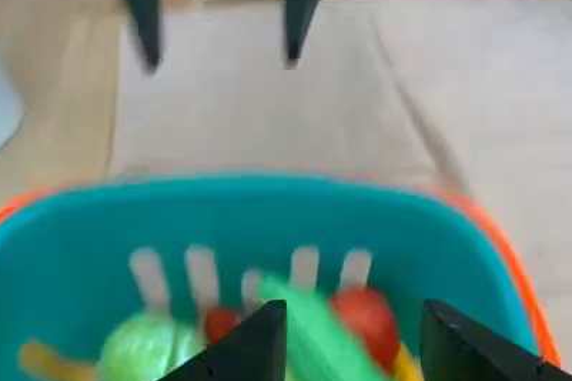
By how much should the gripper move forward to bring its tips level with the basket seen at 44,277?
Roughly 8.8 cm.
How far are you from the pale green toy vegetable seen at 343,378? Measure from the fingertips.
Roughly 9.5 cm.
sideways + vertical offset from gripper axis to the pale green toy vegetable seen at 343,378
Right: 0.2 cm and down: 6.7 cm.
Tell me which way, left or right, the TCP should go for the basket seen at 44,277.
Left.
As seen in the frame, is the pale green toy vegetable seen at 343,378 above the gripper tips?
No.
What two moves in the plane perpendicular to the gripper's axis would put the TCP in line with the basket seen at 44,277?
Left: 12.9 cm and down: 2.9 cm.
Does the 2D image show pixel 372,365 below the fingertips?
Yes.
